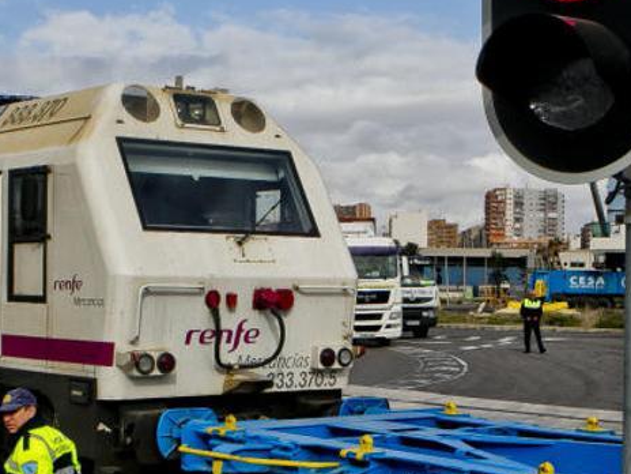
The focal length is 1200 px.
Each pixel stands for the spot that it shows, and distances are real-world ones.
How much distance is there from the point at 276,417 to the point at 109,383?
149 cm

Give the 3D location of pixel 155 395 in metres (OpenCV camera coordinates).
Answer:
(-1.15, 1.15, 8.80)

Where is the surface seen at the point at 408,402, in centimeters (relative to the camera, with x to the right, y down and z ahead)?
(142, 253, 1824)

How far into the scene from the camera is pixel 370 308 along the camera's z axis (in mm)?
31736

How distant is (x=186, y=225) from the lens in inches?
363

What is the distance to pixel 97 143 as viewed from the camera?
913 cm

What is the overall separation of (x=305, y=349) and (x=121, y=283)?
1.67 metres

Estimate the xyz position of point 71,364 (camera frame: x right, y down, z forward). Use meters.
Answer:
(-1.80, 0.94, 9.04)

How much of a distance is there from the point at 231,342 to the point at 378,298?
891 inches

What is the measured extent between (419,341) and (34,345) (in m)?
26.4

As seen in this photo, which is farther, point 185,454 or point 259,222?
point 259,222

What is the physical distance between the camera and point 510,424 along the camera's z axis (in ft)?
26.6

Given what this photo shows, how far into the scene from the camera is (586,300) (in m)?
52.2

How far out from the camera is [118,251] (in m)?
8.72

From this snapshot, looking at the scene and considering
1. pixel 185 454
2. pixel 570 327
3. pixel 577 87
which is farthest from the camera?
pixel 570 327

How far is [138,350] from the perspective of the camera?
28.7 feet

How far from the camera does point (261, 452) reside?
7.44 m

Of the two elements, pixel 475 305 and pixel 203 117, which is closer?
pixel 203 117

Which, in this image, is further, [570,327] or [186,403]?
[570,327]

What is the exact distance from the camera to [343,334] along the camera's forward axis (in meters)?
9.73

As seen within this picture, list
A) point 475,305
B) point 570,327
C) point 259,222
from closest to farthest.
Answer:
point 259,222
point 570,327
point 475,305

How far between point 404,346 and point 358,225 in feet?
12.6

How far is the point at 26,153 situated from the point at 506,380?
14.2 m
